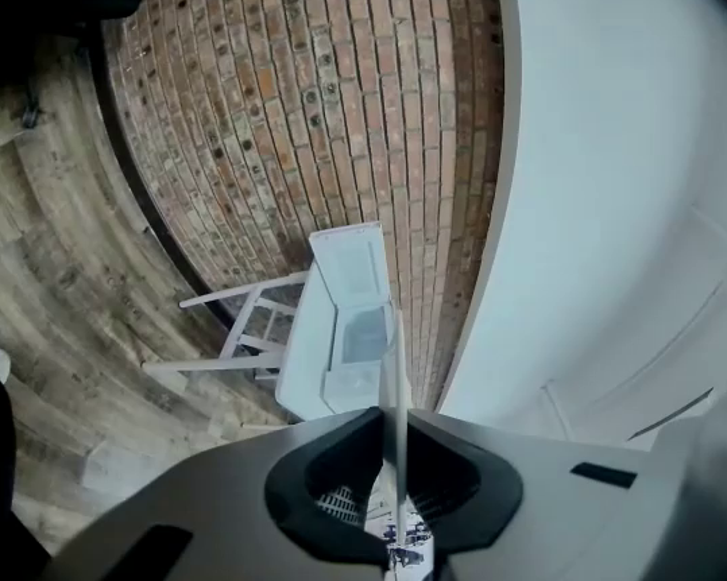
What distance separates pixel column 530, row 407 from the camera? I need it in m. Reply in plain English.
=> The distance between the camera and pixel column 530, row 407 comes out to 2.192 m.
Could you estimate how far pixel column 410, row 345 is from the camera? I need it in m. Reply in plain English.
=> The distance between the camera and pixel column 410, row 345 comes out to 1.315 m.
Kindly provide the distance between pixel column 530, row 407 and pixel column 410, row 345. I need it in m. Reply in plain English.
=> Taking depth into account, pixel column 530, row 407 and pixel column 410, row 345 are 2.754 m apart.
